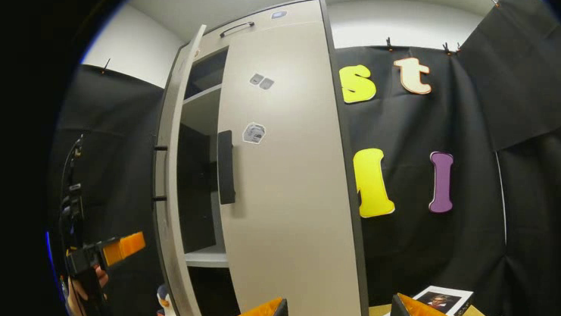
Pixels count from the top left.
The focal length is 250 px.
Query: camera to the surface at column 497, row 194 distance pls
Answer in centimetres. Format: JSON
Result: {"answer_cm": 87.3}
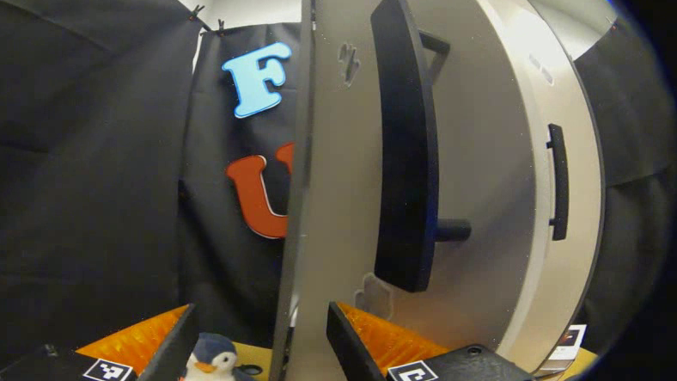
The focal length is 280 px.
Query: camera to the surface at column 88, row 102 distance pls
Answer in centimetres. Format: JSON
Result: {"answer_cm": 45.6}
